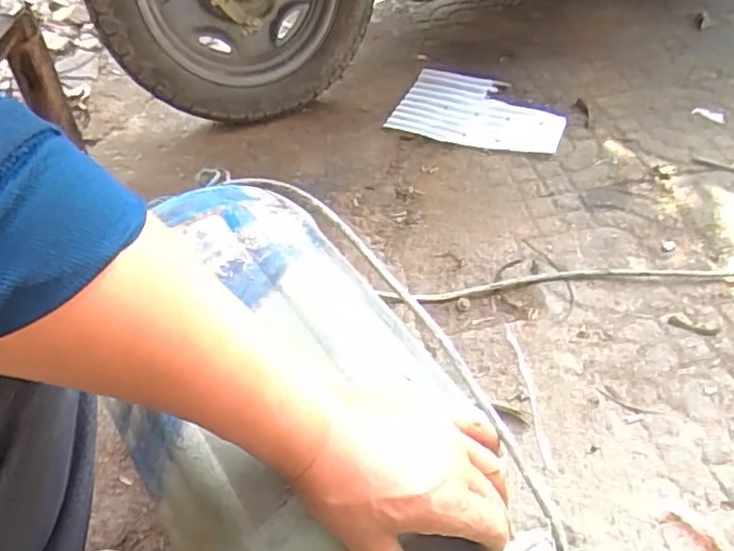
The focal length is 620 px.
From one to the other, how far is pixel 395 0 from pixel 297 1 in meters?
0.453

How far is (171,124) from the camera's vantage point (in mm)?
1156

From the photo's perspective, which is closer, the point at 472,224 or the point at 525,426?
the point at 525,426

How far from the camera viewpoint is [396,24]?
54.01 inches

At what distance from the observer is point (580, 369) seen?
742mm

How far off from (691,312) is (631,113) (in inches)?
17.35

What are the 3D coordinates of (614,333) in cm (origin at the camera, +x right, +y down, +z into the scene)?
(30.6, 7.2, 77.3)

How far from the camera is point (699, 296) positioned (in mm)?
798

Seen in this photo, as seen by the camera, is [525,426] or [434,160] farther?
[434,160]

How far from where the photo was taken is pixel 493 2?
4.617ft

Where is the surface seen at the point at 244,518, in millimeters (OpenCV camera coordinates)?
(-79, 157, 402)

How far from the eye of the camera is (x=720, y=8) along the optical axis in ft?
4.463

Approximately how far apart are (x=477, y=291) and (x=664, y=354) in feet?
0.779

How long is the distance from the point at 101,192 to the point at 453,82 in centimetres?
101.9

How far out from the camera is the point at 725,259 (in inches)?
32.86

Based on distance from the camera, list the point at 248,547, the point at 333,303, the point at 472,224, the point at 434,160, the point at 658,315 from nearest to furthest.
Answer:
the point at 248,547 < the point at 333,303 < the point at 658,315 < the point at 472,224 < the point at 434,160

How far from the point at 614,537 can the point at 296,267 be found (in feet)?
1.330

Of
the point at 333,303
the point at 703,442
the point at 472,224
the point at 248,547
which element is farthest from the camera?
the point at 472,224

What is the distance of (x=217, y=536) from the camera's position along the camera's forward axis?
417 mm

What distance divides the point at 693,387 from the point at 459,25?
93.8 centimetres

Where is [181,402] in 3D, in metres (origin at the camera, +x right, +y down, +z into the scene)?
(-0.088, 0.061, 0.298)

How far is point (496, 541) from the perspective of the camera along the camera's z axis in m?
0.371

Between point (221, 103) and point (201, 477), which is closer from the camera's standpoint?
point (201, 477)
